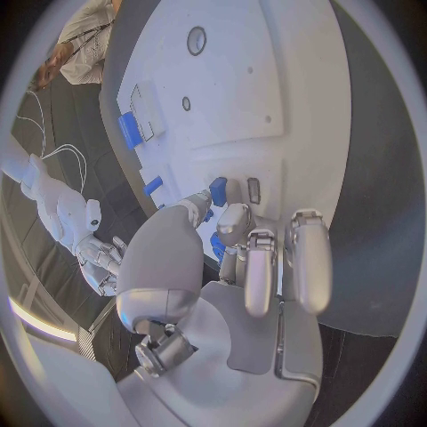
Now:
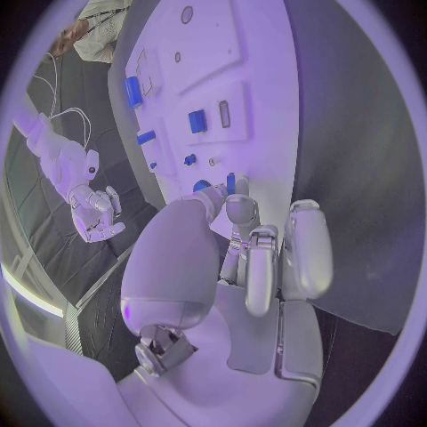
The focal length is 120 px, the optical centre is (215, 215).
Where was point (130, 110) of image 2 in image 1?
[128, 144]
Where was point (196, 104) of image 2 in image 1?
[216, 169]
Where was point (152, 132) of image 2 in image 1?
[159, 179]
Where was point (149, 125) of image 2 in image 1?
[154, 171]
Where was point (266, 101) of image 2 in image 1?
[303, 186]
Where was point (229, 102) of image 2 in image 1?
[261, 181]
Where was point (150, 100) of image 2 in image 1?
[152, 143]
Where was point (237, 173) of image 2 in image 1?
hidden
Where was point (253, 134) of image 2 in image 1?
[283, 212]
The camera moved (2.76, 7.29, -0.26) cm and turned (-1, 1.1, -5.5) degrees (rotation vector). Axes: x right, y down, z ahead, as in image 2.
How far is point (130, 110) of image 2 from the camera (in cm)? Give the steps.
Match in image 1: (128, 144)
Lens distortion: too large to triangulate
Estimated depth ~ 28.5 cm
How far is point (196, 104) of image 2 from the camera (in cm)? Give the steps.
Match in image 1: (216, 169)
Lens distortion: too large to triangulate
Estimated depth ~ 13.3 cm
